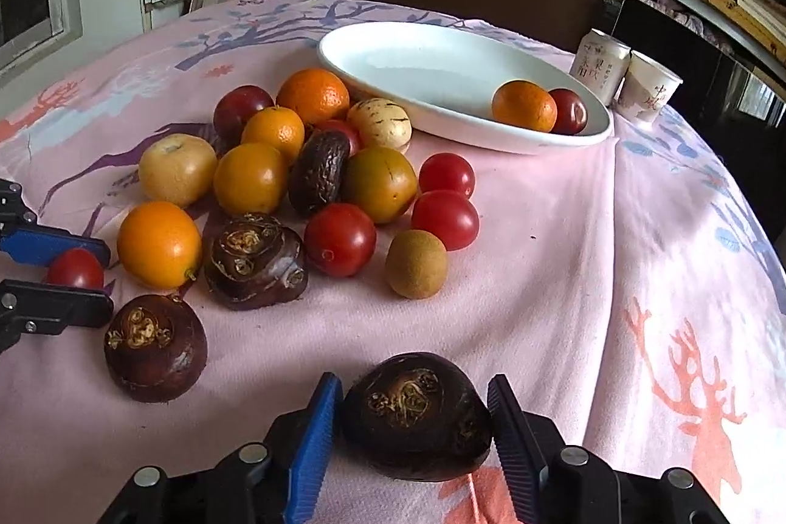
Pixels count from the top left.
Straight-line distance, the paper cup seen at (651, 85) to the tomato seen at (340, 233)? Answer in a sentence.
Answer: The 3D distance between the paper cup seen at (651, 85) and the tomato seen at (340, 233) comes to 16.4in.
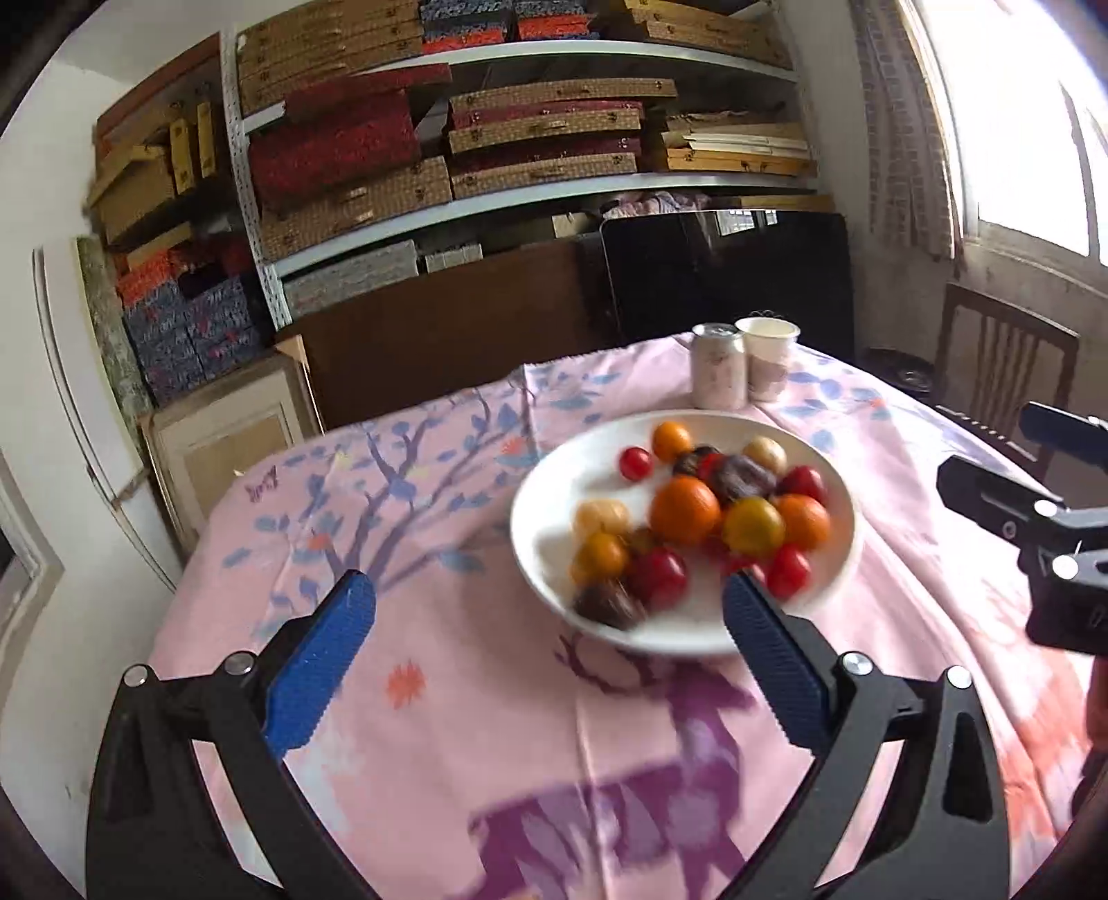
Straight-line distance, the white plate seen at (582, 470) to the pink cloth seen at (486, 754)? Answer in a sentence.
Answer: The 3D distance between the white plate seen at (582, 470) and the pink cloth seen at (486, 754) comes to 9.7in.
